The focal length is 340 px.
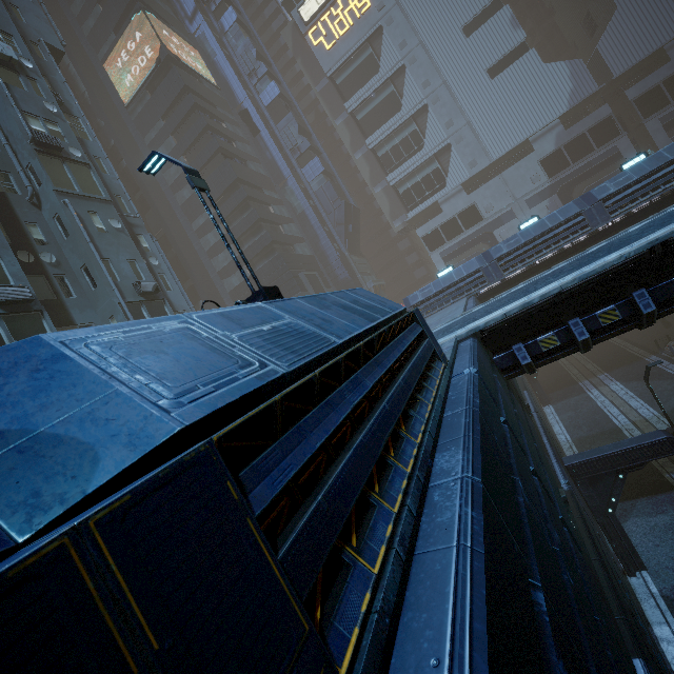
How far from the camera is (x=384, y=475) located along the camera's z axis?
102 inches

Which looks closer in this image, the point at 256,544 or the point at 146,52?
the point at 256,544

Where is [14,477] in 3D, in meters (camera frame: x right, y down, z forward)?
(-1.13, 0.49, 1.18)

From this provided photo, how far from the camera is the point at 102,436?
4.32ft

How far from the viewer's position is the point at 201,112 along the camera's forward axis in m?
39.0

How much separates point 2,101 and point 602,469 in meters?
32.3

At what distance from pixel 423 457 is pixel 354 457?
1183mm

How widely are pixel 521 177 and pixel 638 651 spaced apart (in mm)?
46748

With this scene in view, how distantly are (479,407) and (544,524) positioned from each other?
1553 millimetres

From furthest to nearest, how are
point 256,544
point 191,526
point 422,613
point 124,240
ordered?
point 124,240
point 422,613
point 256,544
point 191,526

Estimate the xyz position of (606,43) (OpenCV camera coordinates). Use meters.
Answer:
(29.09, -31.71, 36.44)

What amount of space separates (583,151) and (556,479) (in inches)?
1746

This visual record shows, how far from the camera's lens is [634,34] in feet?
116

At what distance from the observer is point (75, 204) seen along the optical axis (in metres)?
17.6

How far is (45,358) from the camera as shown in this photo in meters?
1.54

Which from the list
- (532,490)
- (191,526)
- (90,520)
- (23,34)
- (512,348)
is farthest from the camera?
(23,34)

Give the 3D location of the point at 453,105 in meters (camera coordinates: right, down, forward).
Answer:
(14.78, -29.37, 42.81)

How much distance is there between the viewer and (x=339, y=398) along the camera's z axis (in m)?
2.48

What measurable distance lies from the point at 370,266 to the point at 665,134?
35.7 meters

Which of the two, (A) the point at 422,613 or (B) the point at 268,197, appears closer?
(A) the point at 422,613

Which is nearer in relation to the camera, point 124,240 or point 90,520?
point 90,520

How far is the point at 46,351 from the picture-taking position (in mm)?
1566

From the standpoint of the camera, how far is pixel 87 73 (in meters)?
39.5
